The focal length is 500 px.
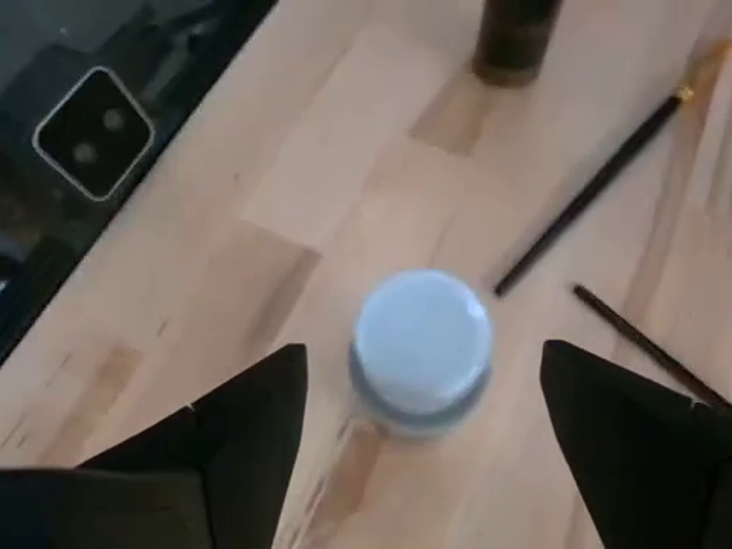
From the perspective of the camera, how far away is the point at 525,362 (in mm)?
188

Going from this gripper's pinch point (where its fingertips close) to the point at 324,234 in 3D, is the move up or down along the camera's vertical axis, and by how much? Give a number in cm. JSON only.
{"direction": "up", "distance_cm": 3.6}

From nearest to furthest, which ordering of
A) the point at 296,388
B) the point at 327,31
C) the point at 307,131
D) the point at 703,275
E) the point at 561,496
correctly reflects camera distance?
the point at 296,388
the point at 561,496
the point at 703,275
the point at 307,131
the point at 327,31

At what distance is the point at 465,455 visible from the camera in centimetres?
17.7

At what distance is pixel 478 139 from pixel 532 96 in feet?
0.123

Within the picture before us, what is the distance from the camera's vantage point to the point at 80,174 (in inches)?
7.84

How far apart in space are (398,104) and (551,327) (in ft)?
0.414

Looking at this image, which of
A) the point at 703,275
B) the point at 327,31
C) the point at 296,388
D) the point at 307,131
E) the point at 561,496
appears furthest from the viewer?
the point at 327,31

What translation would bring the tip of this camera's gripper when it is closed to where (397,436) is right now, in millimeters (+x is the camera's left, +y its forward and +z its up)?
(4, 72, -41)

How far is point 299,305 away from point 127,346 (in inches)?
2.76

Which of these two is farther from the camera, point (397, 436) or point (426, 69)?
point (426, 69)

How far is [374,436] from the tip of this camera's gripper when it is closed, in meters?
0.085

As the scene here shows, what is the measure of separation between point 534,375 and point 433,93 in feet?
0.462

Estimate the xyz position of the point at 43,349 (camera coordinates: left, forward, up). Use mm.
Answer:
(129, 204, -30)

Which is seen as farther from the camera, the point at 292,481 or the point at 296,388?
the point at 292,481

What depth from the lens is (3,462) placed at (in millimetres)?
188

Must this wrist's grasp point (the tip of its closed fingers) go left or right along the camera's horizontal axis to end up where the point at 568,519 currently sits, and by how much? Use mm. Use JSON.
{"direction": "right", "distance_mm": 54}

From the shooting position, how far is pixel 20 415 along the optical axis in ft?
0.637

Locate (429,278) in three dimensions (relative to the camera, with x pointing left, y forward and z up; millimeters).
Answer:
(-13, 101, -1)

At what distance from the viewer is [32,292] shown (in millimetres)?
213

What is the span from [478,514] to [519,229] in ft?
0.371

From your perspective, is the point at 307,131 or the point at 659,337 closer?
the point at 659,337

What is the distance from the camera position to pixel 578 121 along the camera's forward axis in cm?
22.9

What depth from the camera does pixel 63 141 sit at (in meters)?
0.188

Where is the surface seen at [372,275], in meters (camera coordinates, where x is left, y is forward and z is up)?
(-0.003, 0.206, 0.000)

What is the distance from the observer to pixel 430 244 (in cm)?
20.9
